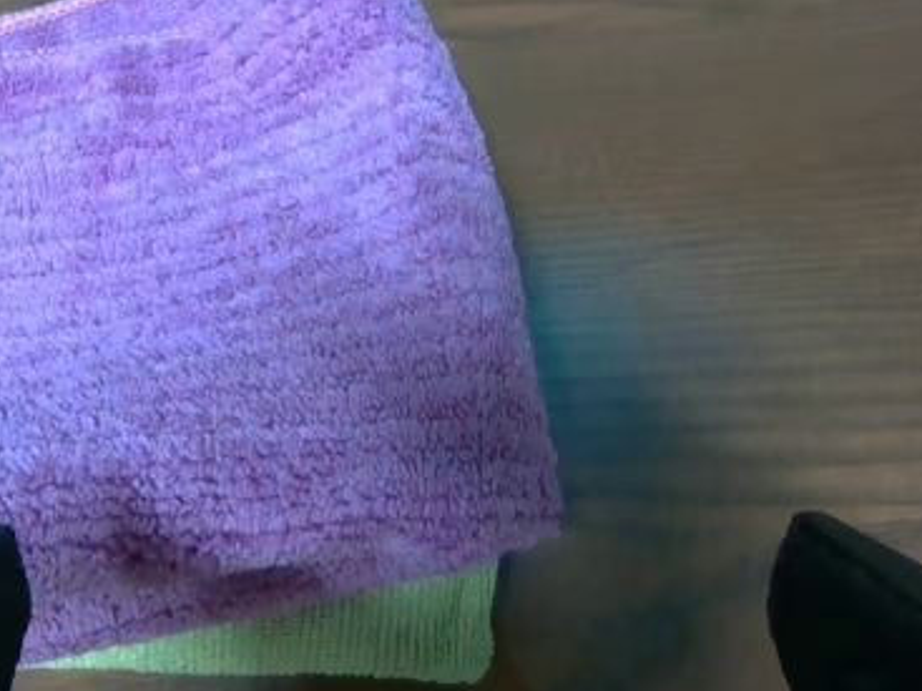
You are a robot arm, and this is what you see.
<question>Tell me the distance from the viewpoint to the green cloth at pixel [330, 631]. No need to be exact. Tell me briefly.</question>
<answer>Somewhere near 16 cm.</answer>
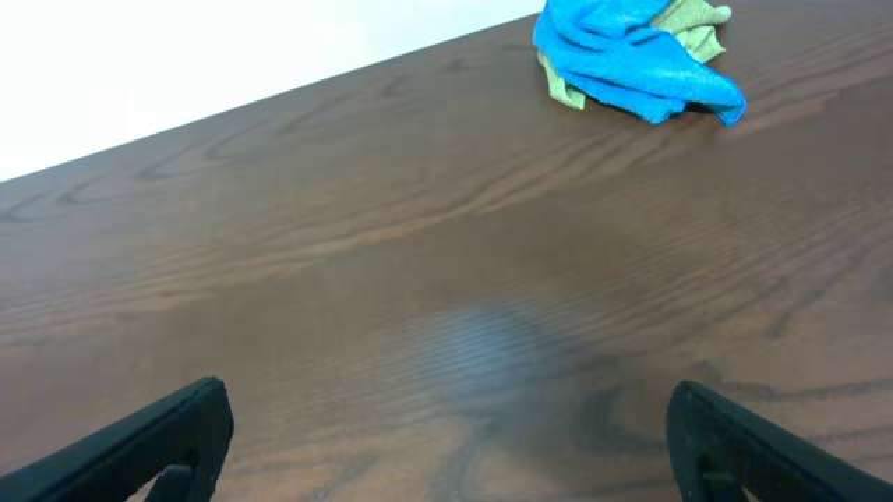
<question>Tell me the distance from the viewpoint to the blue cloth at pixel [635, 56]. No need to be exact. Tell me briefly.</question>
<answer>Somewhere near 43 cm.</answer>
